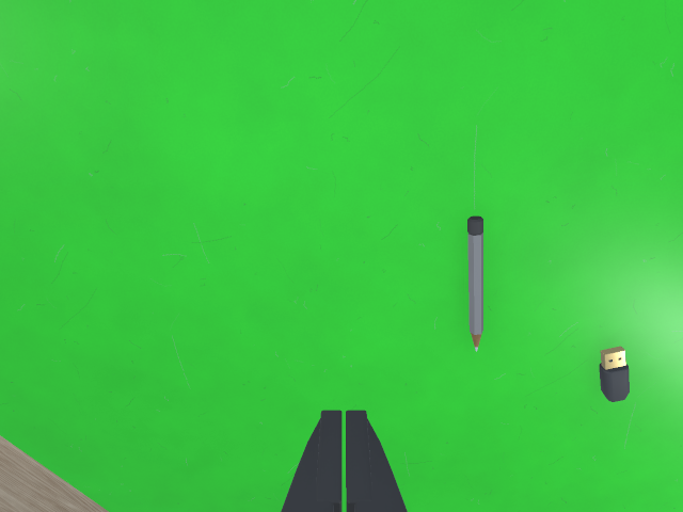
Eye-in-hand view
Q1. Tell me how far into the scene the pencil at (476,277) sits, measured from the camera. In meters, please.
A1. Its depth is about 0.217m.

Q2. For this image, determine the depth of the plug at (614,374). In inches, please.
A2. About 9.3in.

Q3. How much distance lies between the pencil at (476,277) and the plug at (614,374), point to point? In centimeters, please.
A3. Roughly 11.1cm.

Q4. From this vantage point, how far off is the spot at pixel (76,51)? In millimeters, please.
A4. Its depth is about 184mm.

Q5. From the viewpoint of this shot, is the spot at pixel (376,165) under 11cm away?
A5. no

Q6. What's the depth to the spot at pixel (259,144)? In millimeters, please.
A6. The camera is 199mm from the spot at pixel (259,144).

